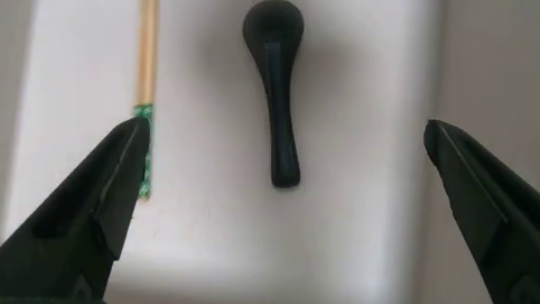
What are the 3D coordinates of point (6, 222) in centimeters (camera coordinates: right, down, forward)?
(-21.6, 5.8, 29.5)

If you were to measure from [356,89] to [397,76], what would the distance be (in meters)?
0.03

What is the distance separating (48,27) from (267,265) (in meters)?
0.27

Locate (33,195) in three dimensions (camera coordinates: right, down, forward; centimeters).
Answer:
(-19.4, 3.6, 29.5)

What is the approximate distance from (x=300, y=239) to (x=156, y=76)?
0.17 metres

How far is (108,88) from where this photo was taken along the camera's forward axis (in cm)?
29.7

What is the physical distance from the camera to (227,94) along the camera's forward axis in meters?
0.29

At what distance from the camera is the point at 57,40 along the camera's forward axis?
29.7 centimetres

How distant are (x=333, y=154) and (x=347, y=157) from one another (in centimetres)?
1.2

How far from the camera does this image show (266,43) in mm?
284

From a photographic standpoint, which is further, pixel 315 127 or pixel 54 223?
pixel 315 127

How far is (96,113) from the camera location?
0.30m

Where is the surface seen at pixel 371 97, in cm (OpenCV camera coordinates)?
(8.0, -4.3, 28.8)

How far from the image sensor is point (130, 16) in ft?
0.98

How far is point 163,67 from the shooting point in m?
0.30

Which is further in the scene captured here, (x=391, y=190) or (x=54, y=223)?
(x=391, y=190)

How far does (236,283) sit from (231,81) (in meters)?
0.16

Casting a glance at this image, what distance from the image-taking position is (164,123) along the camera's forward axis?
29.4 cm

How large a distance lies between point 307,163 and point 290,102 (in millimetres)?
50

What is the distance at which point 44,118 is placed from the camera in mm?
296
